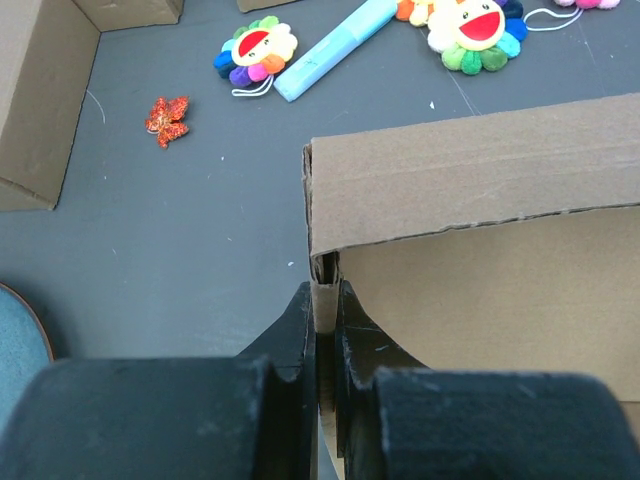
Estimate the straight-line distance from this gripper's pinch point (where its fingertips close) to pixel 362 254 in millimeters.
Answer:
22

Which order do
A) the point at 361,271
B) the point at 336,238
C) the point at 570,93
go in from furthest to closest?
1. the point at 570,93
2. the point at 361,271
3. the point at 336,238

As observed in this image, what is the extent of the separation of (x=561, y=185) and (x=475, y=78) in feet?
0.792

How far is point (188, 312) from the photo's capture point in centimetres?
28.0

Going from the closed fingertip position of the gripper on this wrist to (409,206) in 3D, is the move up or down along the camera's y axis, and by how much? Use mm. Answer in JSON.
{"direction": "up", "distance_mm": 27}

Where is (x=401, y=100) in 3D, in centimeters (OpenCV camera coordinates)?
(5.9, -10.8, 30.1)

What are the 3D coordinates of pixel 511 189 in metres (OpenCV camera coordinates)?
(0.044, -0.012, 0.091)

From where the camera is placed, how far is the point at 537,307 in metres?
0.177

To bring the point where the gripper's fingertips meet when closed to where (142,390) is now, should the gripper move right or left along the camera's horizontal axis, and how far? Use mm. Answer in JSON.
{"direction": "left", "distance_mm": 16}

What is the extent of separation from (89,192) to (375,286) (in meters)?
0.276

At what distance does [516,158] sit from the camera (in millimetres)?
99

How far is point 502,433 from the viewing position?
0.098ft

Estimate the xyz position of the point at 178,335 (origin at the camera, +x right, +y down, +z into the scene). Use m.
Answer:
(-0.104, 0.067, 0.276)

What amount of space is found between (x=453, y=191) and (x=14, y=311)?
323 mm

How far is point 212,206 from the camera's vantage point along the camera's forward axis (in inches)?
11.89

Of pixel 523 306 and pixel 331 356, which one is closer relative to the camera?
pixel 331 356

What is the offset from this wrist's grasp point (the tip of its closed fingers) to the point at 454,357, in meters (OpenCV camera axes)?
(0.065, 0.041, 0.050)

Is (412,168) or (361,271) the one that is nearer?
(412,168)

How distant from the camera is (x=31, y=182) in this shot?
0.300 meters

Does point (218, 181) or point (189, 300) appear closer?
point (189, 300)

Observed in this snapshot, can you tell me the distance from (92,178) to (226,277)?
157 millimetres

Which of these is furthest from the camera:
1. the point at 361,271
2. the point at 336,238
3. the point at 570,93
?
the point at 570,93

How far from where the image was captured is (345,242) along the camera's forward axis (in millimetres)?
85

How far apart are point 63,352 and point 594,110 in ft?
1.134

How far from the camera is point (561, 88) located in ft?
0.924

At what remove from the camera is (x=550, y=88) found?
0.929 ft

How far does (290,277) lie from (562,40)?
27.1cm
